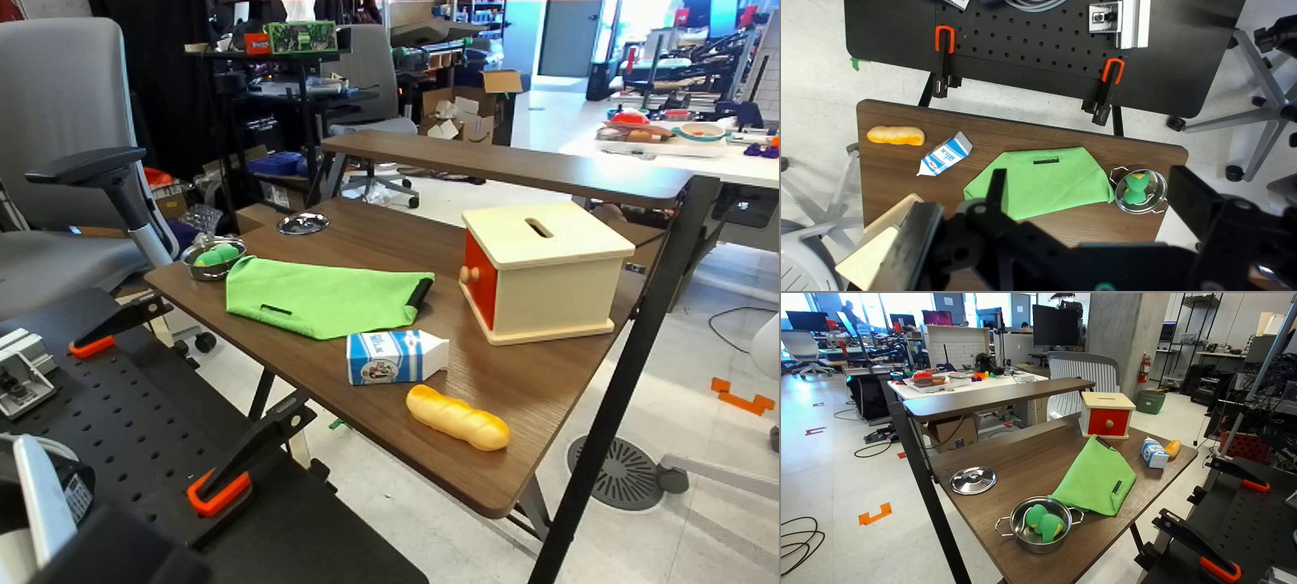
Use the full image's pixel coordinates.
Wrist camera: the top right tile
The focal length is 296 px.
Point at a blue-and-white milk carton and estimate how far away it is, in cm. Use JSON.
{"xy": [946, 155], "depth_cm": 52.2}
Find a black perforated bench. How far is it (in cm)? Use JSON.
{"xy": [1023, 76], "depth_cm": 49.7}
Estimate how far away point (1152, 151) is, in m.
0.560
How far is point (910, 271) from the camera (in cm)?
8.2
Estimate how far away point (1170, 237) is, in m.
1.480
